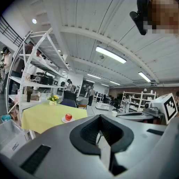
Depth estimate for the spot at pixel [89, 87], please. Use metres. about 5.497 metres
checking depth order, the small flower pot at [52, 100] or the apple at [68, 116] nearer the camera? the apple
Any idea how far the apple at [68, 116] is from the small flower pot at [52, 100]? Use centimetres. about 49.0 centimetres
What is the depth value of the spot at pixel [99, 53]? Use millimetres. about 2097 millimetres
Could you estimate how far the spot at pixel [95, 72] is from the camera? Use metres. about 4.569 metres
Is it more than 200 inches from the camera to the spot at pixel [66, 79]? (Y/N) N
